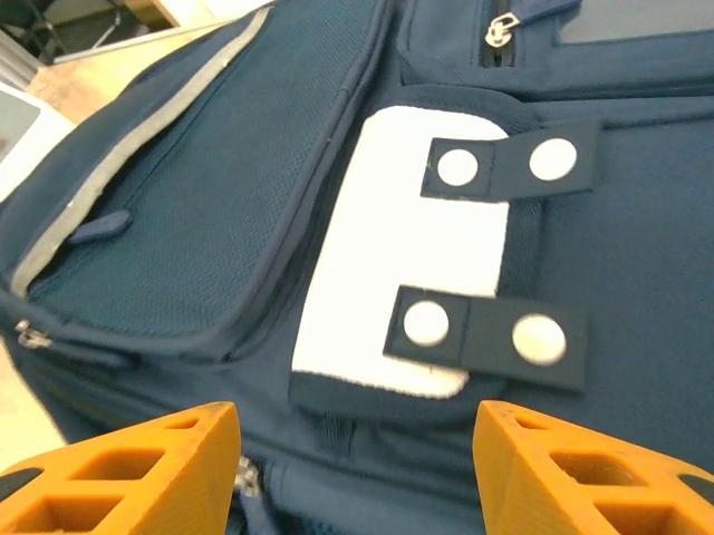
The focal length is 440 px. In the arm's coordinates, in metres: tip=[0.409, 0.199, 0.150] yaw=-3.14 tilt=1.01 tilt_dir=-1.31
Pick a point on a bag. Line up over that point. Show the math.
Bag: at (353, 253)
Where the gripper would land: (418, 447)
Gap right in the picture ≈ -0.018 m
Gap up in the picture ≈ 0.066 m
Picture right, in the arm's axes = (cos(yaw), sin(yaw)) = (cos(-3.14), sin(-3.14)) = (-1.000, -0.002)
Picture up, in the arm's axes = (-sin(yaw), cos(yaw)) = (0.002, -1.000)
Move = gap right × picture right + gap up × picture up = -0.018 × (-1.000, -0.002) + 0.066 × (0.002, -1.000) = (0.018, -0.066) m
New position = tip + move = (0.409, 0.199) + (0.018, -0.066) = (0.427, 0.133) m
Length of the move = √(0.018² + (-0.066)²) = 0.068 m
Lined up before the move (within 0.02 m)? 0.068 ≥ 0.02, so no
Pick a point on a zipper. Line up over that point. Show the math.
Zipper: at (504, 52)
Where the gripper would land: (418, 447)
Gap right in the picture ≈ 0.049 m
Gap up in the picture ≈ 0.152 m
Picture right, in the arm's axes = (cos(yaw), sin(yaw)) = (cos(-3.14), sin(-3.14)) = (-1.000, -0.002)
Picture up, in the arm's axes = (-sin(yaw), cos(yaw)) = (0.002, -1.000)
Move = gap right × picture right + gap up × picture up = 0.049 × (-1.000, -0.002) + 0.152 × (0.002, -1.000) = (-0.049, -0.152) m
New position = tip + move = (0.409, 0.199) + (-0.049, -0.152) = (0.360, 0.047) m
Length of the move = √((-0.049)² + (-0.152)²) = 0.160 m
Lined up before the move (within 0.02 m)? 0.160 ≥ 0.02, so no
